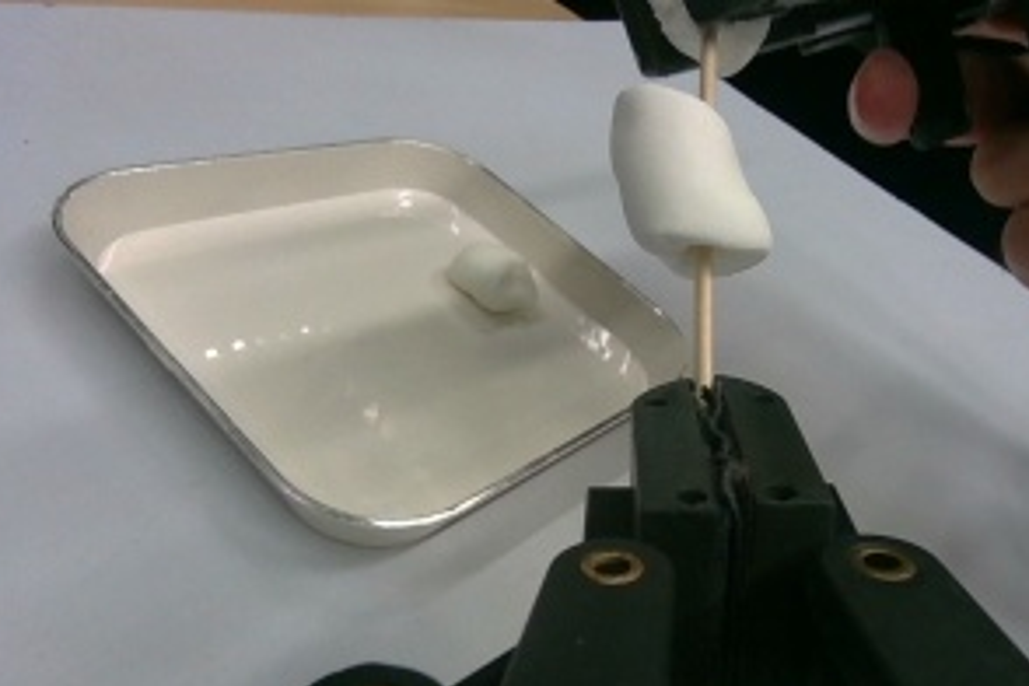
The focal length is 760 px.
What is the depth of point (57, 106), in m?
0.263
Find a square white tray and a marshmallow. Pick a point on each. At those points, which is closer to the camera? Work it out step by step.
Square white tray: at (397, 397), depth: about 22.3 cm
Marshmallow: at (687, 201), depth: about 13.2 cm
Compare the depths: 13.2 < 22.3
Answer: marshmallow
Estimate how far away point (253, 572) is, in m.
0.172
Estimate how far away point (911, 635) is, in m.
0.064
